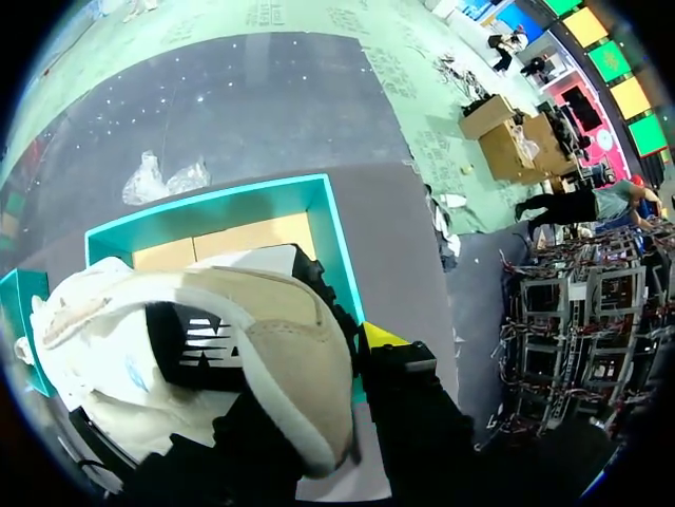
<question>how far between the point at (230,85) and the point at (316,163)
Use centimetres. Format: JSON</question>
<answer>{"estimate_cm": 93.1}</answer>
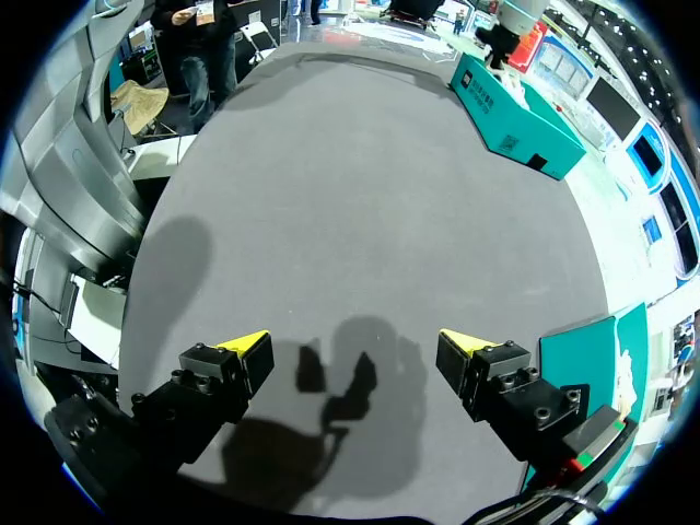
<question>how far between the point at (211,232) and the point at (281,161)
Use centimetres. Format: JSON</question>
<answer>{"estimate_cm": 15.2}</answer>
